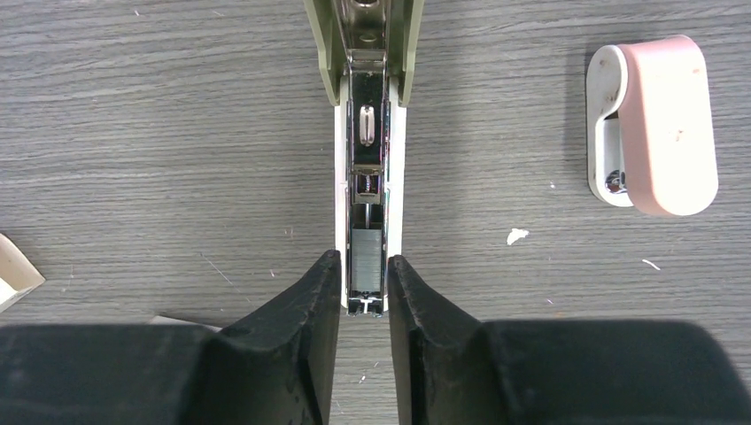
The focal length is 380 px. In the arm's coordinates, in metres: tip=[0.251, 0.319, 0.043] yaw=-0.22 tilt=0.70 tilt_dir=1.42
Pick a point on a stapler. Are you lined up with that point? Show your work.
Stapler: at (366, 30)
Where the gripper would land if lowered straight down: (363, 261)
Gap right in the image ≈ 0.003 m
Gap up in the image ≈ 0.078 m
Image right, in the arm's axes = (cos(yaw), sin(yaw)) = (cos(-0.22), sin(-0.22)) = (0.976, -0.218)
Image up, in the arm's axes = (-sin(yaw), cos(yaw)) = (0.218, 0.976)
Move = gap right * image right + gap up * image up = 0.003 * (0.976, -0.218) + 0.078 * (0.218, 0.976) = (0.020, 0.075) m
Goal = tip + move = (0.251, 0.319) + (0.020, 0.075) = (0.271, 0.394) m
Length of the move = sqrt(0.020^2 + 0.075^2) = 0.078 m
Lined up (within 0.02 m)? 0.078 >= 0.02, so no
